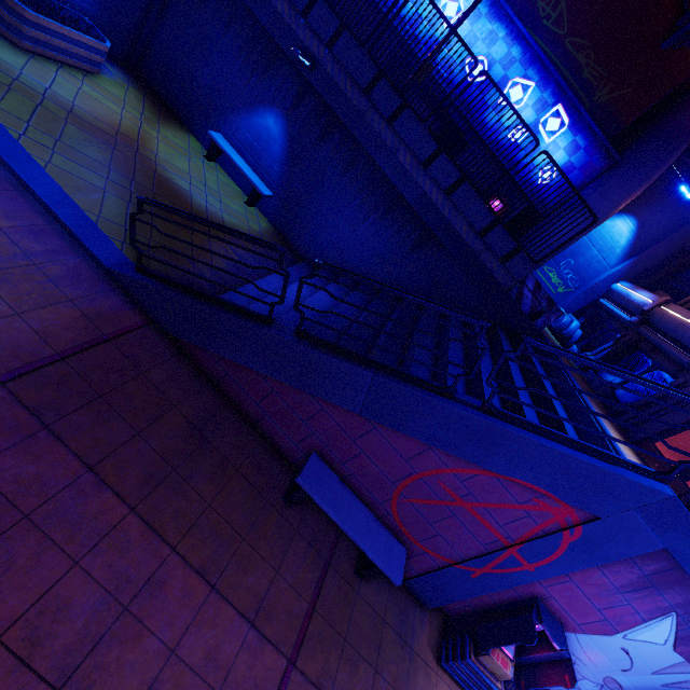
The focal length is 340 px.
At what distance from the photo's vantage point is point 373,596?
5980mm

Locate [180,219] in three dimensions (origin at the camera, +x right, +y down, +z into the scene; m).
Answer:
(-3.85, -2.94, 8.08)

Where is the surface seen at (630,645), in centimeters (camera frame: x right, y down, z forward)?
(495, 521, 598)

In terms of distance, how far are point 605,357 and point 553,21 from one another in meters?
14.3

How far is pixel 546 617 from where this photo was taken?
575cm

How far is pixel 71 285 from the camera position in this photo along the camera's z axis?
17.4 ft

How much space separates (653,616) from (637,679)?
5.73ft

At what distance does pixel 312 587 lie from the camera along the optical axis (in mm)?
5277

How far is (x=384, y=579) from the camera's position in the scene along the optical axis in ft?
20.9

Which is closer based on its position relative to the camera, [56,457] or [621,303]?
[56,457]

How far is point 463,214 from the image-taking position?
9.80 meters

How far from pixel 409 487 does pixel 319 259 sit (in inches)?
314

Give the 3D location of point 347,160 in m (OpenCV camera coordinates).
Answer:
(0.08, -5.41, 10.09)

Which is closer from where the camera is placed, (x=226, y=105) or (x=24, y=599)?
(x=24, y=599)

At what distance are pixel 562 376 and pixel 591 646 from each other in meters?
5.15

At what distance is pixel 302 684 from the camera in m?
4.43

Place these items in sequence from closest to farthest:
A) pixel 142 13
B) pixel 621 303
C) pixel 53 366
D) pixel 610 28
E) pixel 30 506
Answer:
1. pixel 30 506
2. pixel 53 366
3. pixel 142 13
4. pixel 610 28
5. pixel 621 303

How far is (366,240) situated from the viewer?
1080 centimetres

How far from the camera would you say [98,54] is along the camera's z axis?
8625 millimetres

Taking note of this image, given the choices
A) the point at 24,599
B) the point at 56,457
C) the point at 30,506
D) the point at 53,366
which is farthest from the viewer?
the point at 53,366

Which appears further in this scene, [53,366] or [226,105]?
[226,105]

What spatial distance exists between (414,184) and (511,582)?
9.46m

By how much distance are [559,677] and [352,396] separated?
572 centimetres
